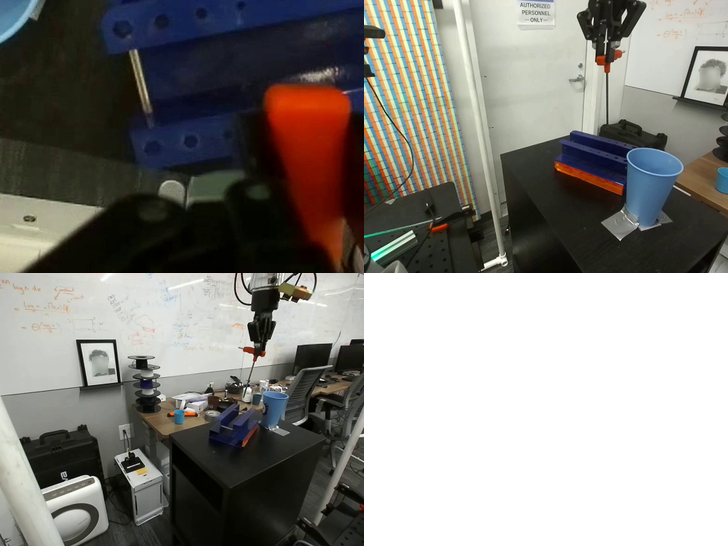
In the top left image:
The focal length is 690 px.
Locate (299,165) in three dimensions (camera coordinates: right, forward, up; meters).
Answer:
(0.027, 0.157, -0.007)

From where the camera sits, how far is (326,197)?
0.160 m

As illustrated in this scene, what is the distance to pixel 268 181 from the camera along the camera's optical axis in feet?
0.427

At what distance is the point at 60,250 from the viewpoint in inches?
4.17

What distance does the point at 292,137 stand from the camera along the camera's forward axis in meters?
0.157

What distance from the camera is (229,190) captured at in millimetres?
129

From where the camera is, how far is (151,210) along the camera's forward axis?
0.120 meters

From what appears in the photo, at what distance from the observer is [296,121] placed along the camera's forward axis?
157 mm

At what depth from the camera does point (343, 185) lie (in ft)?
0.537

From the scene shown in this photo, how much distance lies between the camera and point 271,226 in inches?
4.40
